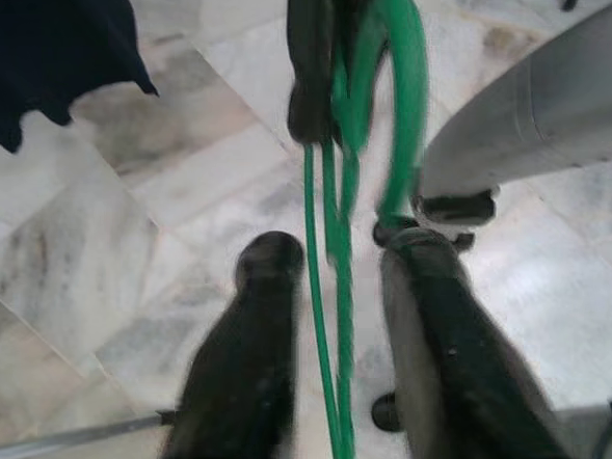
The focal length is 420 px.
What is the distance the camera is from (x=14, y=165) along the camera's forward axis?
87.6cm

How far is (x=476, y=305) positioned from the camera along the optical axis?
8.1 cm

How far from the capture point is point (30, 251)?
82.5cm

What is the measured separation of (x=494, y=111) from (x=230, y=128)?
67.5cm

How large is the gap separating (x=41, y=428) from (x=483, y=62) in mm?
1128

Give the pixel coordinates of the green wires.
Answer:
(344, 396)

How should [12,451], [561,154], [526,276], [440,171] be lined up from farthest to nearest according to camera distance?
[526,276] > [12,451] > [440,171] > [561,154]

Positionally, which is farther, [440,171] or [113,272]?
[113,272]

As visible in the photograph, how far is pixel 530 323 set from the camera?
2.449 feet

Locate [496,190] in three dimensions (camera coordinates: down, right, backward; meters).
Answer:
(-0.034, 0.169, -0.365)

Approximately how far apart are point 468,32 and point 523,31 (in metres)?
0.119

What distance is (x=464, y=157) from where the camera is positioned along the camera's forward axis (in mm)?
316

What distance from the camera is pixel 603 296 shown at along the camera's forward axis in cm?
75.1

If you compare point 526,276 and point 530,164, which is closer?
point 530,164

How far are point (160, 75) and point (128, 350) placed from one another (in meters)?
0.581

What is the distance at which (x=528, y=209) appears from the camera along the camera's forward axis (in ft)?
2.626

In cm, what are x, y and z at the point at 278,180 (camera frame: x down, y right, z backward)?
(-9.9, -5.4, -83.9)

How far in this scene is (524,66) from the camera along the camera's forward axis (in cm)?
25.0
